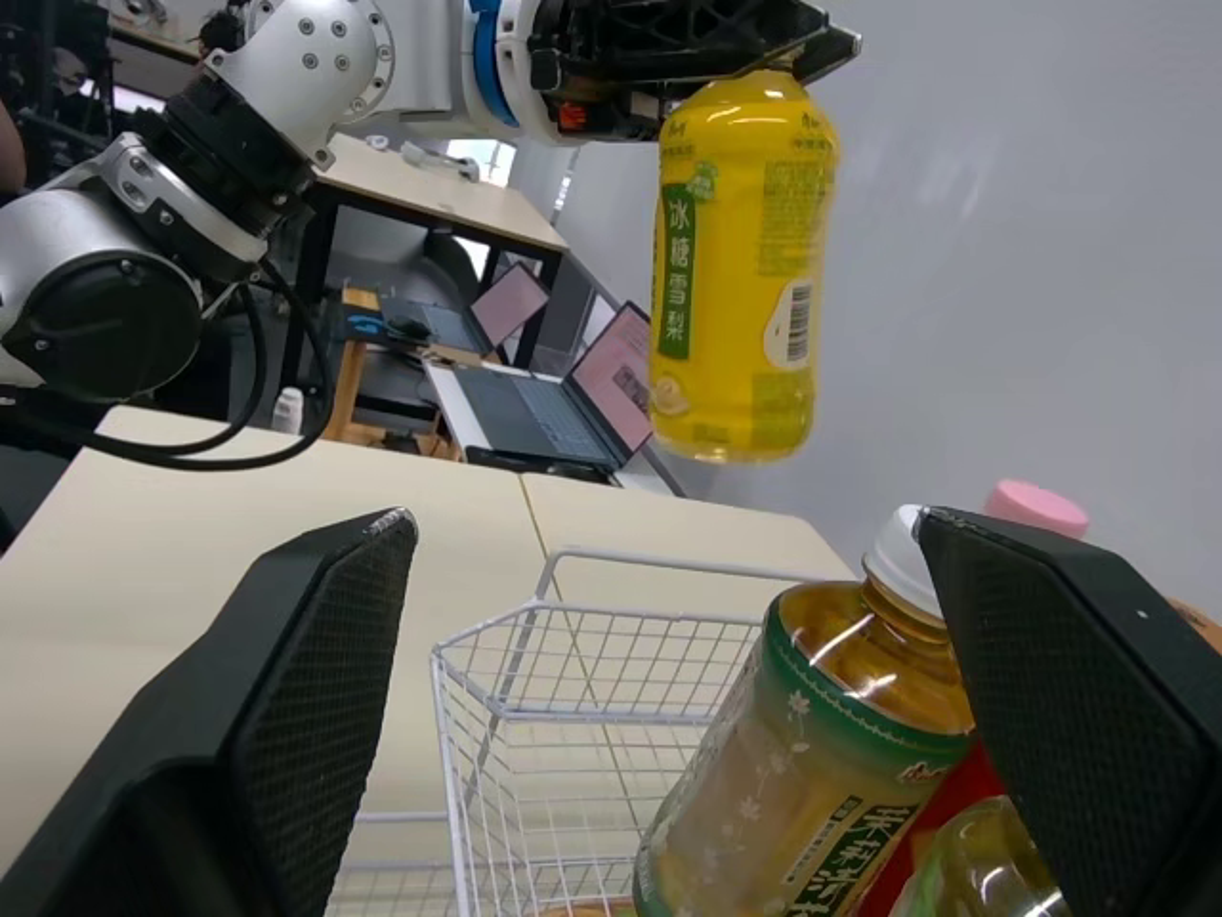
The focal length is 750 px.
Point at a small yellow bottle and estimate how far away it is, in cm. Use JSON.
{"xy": [749, 144], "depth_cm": 20.2}
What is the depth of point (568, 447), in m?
1.111
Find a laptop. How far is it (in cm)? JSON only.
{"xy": [587, 419], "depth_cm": 122.9}
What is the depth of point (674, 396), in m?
0.240
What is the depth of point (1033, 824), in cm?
7.6
